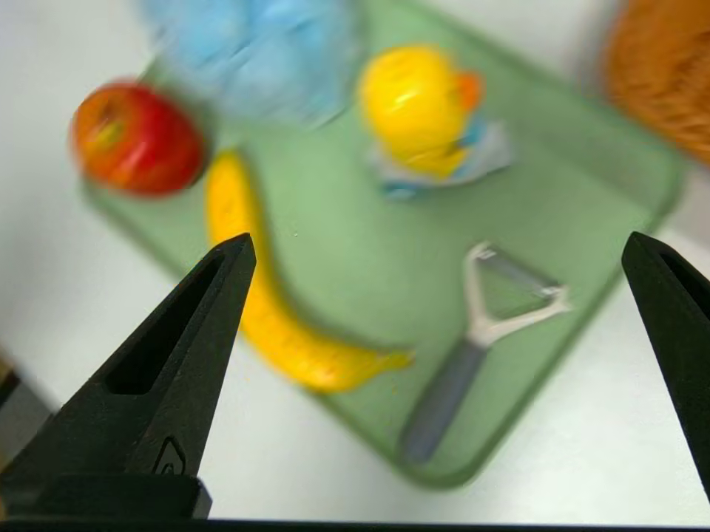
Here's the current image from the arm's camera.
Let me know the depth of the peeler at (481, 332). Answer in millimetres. About 300 millimetres.
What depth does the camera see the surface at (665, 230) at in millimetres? About 280 millimetres.
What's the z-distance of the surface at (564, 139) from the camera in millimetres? About 303 millimetres.
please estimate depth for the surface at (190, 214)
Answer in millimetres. About 375 millimetres.
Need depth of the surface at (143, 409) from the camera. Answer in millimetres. About 72 millimetres.
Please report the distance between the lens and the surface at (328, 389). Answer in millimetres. About 305 millimetres.
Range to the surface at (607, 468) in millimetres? About 272 millimetres.
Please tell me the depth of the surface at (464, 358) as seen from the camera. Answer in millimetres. About 294 millimetres.
